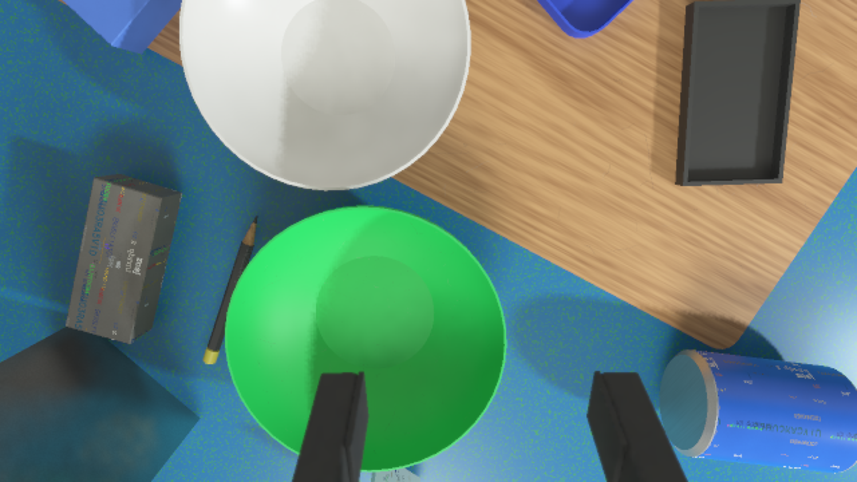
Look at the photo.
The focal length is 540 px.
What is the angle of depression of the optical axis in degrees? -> roughly 79°
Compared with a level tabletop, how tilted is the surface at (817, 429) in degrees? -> roughly 13°
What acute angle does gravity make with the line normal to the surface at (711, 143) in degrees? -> roughly 0°
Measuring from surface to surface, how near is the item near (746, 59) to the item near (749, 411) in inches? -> roughly 4.6 inches
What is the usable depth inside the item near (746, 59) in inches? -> roughly 0.4 inches
